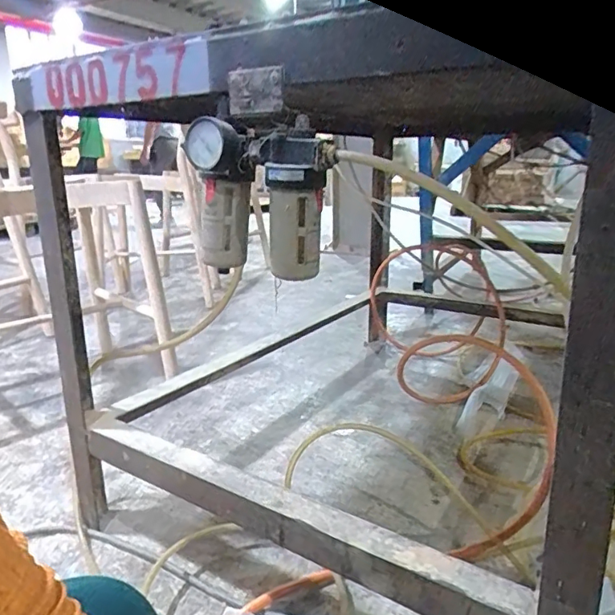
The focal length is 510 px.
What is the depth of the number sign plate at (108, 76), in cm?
59.7
